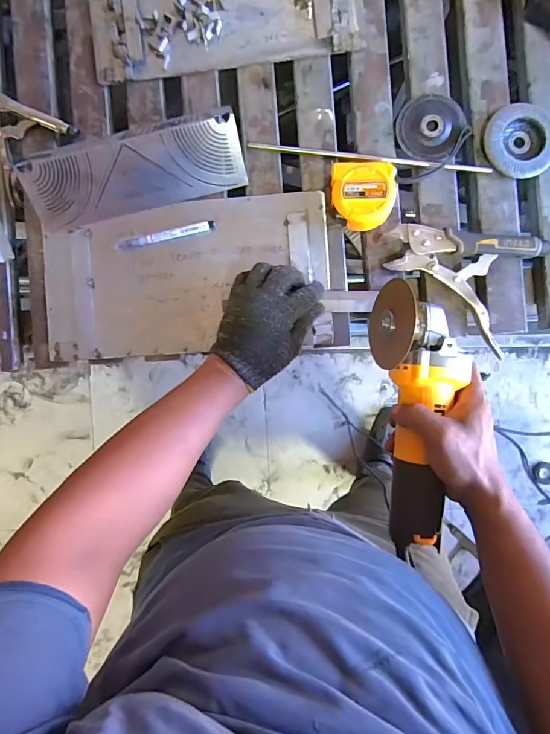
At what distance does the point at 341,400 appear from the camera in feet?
4.614

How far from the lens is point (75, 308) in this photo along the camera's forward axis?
1.760 feet

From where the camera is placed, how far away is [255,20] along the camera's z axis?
52.8cm

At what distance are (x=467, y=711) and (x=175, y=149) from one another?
60.1cm

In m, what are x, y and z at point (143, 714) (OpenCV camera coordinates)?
(-0.073, 0.191, 0.232)

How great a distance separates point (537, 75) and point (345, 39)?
0.824 ft

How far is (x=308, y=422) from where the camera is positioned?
1429 mm

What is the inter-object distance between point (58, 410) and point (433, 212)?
4.475 feet

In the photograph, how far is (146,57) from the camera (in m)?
0.531

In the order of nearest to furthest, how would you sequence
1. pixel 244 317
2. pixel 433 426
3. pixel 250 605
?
pixel 250 605
pixel 433 426
pixel 244 317

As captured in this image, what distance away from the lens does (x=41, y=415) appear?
4.701ft

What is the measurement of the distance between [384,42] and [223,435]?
1.125 meters

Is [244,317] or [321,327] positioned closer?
[244,317]

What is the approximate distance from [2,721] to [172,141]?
538 millimetres

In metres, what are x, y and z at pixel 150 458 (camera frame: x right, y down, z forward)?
(-0.121, 0.087, 0.396)

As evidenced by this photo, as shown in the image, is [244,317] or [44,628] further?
[244,317]

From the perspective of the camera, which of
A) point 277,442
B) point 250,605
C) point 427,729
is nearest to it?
point 427,729

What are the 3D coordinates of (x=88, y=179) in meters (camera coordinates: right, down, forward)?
(-0.236, -0.237, 0.508)

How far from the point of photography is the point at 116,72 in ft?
1.734

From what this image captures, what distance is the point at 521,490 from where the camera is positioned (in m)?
1.405

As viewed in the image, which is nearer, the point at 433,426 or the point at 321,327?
the point at 433,426

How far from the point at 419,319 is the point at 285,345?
5.90 inches

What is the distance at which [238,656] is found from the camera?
0.295 metres
